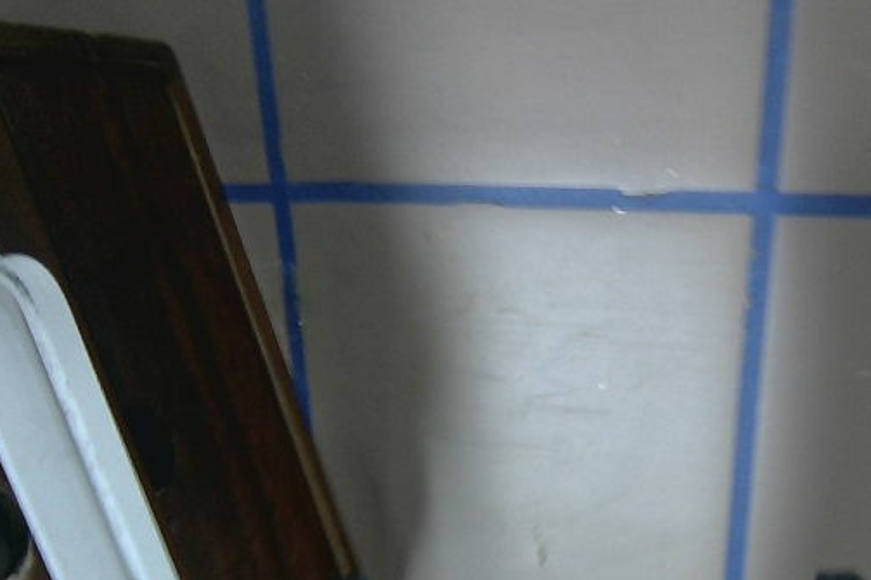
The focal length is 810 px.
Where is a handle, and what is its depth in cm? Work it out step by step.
Position in the image: (30, 376)
Endpoints: (12, 484), (122, 440)
Apparent size = sqrt((122 - 12)^2 + (484 - 440)^2) = 118 px
Actual size: about 4.0 cm
Depth = focal length * actual size / apparent size = 810 * 4.0 / 118 = 27.5 cm
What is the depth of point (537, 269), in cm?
38.8
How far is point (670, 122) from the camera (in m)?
0.349
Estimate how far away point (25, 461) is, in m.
0.283
